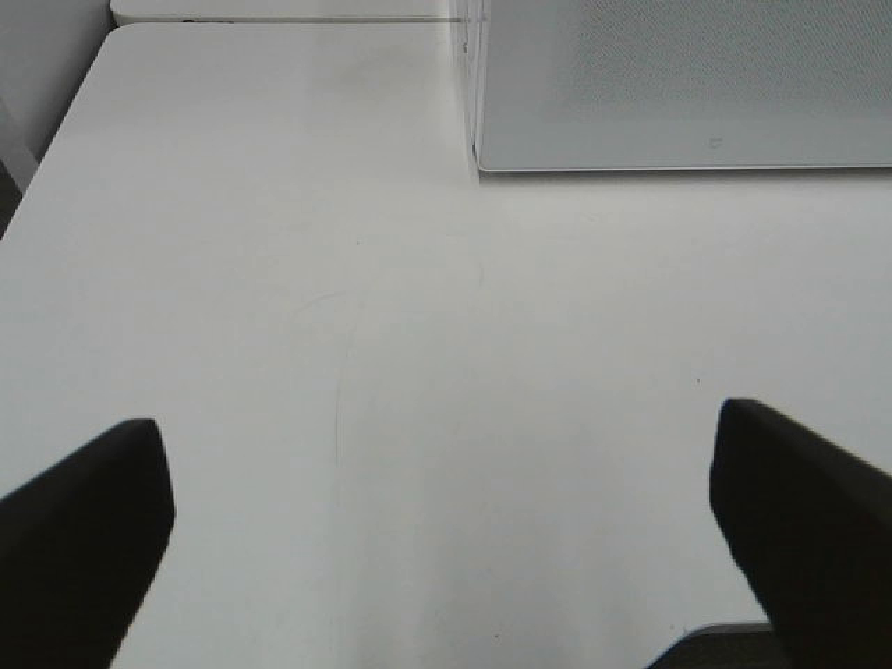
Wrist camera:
Determine whether the faint curved scratch at pixel <324, 297> is positioned to the right of the gripper in the frame. True or false?
False.

how much further forward from the gripper tips to the faint curved scratch at pixel <324, 297>
~13.2 inches.

